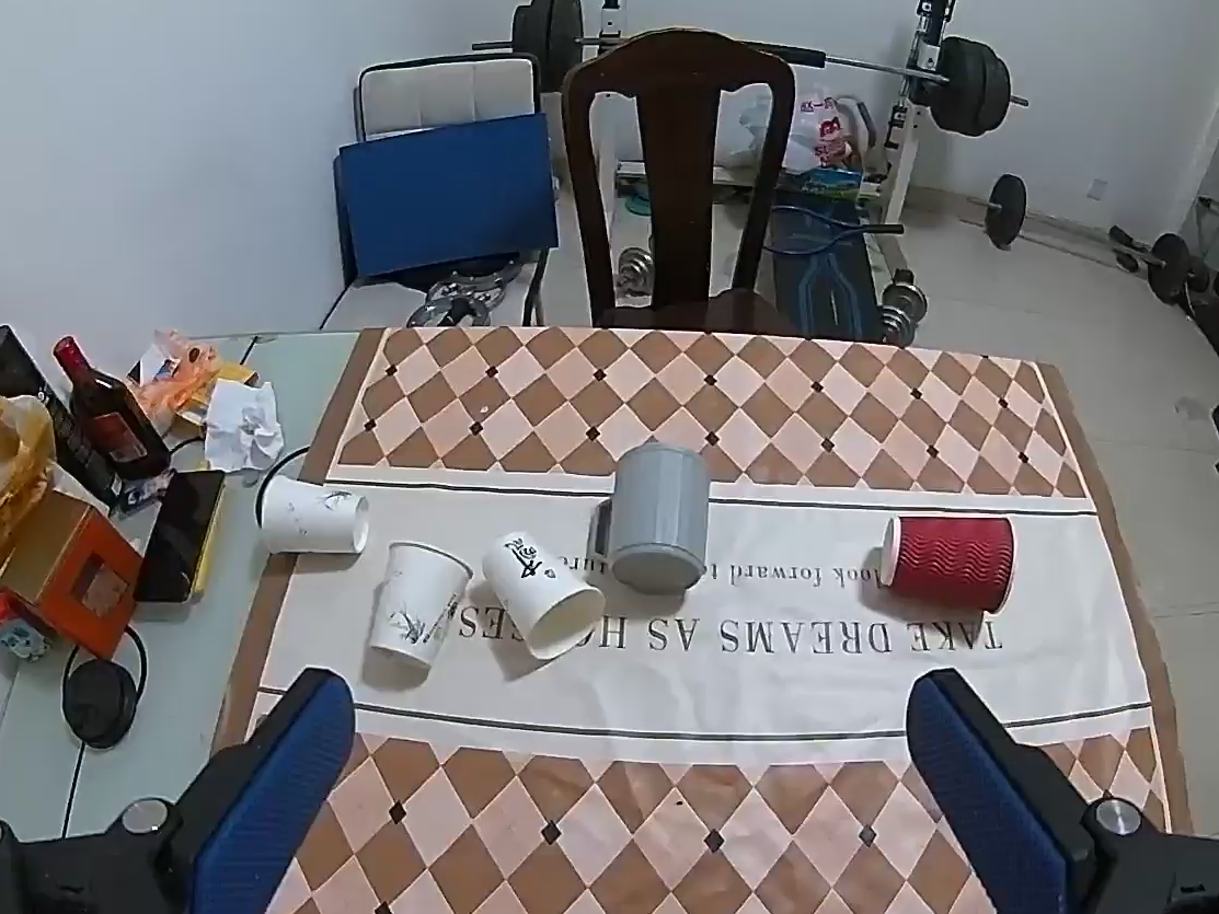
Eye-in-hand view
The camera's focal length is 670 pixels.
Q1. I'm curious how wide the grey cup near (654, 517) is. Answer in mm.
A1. 75mm.

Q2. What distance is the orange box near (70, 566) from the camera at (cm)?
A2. 40.5cm.

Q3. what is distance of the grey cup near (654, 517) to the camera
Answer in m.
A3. 0.479m.

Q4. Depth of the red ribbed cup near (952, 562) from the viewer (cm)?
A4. 46.1cm.

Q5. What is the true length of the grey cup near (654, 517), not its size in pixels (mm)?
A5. 112mm.

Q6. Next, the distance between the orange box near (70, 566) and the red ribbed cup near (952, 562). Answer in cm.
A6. 69.6cm.

